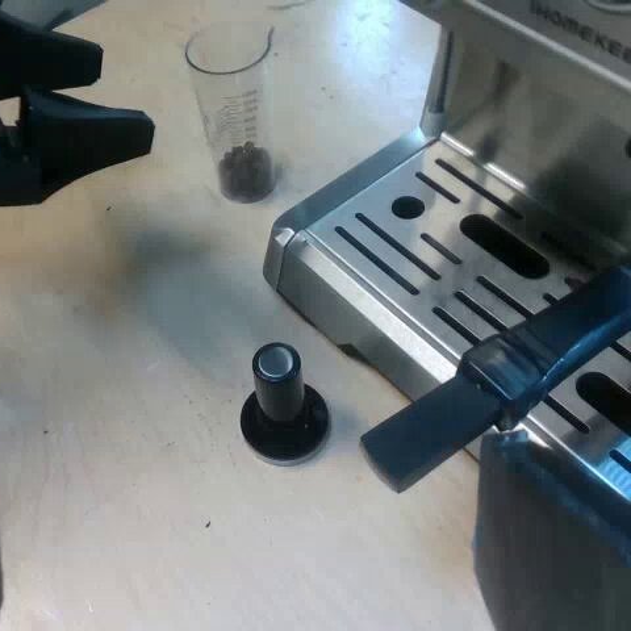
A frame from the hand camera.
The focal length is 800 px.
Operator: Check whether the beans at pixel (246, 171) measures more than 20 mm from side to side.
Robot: yes
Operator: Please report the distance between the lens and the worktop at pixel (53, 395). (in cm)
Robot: Maybe 49.7 cm.
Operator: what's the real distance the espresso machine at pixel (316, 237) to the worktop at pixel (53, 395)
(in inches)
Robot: It comes to 7.4 in.
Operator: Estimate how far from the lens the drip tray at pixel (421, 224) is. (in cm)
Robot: Close to 46.2 cm.
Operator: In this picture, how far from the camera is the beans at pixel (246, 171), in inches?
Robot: Estimated at 21.4 in.
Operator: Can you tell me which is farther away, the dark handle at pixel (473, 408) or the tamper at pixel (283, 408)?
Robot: The tamper.
